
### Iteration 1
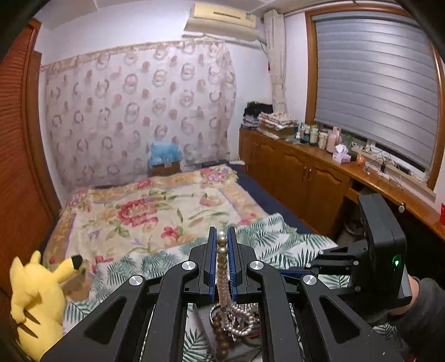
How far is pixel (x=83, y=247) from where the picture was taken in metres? I'd say 0.6 m.
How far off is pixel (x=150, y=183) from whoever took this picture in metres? 1.2 m or so.
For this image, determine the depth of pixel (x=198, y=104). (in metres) Estimated at 1.8 m.
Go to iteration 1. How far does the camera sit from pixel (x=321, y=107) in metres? The depth is 1.5 m.
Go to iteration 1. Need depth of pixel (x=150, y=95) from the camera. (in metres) That's 1.5 m.

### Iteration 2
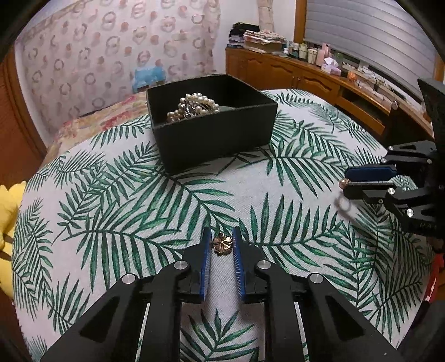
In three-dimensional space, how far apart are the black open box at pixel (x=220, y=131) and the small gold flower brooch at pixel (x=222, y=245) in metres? Roughly 0.1 m in a straight line.

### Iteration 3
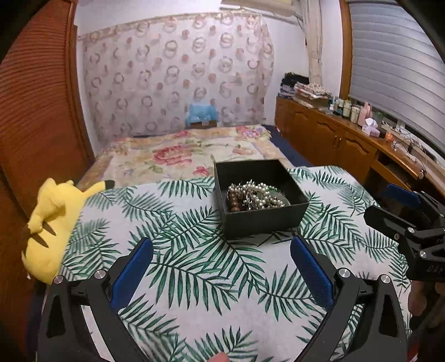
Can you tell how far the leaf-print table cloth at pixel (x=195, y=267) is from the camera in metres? It's 0.2 m away.
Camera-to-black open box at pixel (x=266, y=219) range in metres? It's about 0.2 m away.
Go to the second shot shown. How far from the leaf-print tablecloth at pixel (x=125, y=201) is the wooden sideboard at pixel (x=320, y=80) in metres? About 1.4 m apart.
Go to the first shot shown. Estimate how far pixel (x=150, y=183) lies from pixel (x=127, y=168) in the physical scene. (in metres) roughly 0.8 m
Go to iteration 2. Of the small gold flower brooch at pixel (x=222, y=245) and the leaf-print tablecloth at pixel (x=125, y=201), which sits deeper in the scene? That's the leaf-print tablecloth.
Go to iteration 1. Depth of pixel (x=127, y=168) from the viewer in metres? Approximately 1.8 m.
